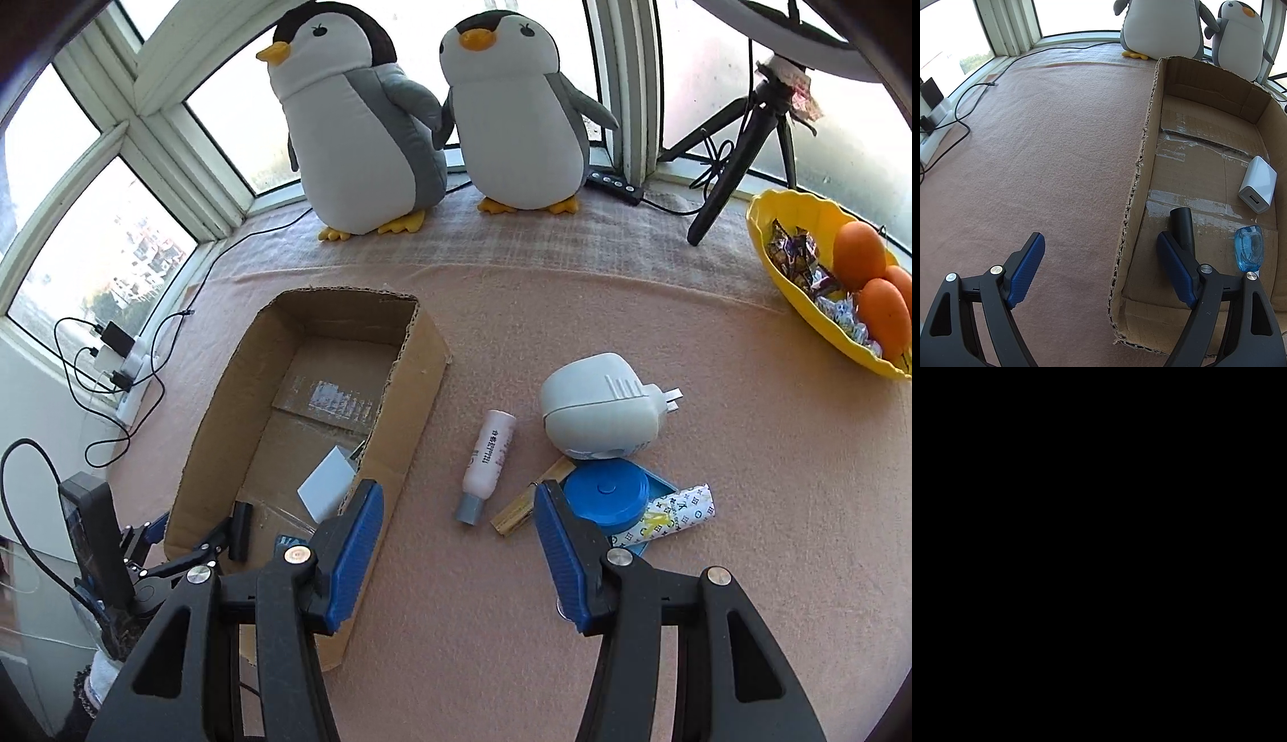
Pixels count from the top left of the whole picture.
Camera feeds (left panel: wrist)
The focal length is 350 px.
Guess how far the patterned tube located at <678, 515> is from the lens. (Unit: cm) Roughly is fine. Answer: about 16cm
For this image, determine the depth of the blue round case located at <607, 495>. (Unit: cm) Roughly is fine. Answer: about 18cm
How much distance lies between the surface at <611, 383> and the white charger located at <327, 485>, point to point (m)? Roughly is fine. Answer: about 0.19m
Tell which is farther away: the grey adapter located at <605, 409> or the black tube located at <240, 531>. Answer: the black tube
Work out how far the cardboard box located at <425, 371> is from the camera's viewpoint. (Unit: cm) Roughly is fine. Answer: about 23cm
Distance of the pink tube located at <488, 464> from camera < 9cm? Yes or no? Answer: no
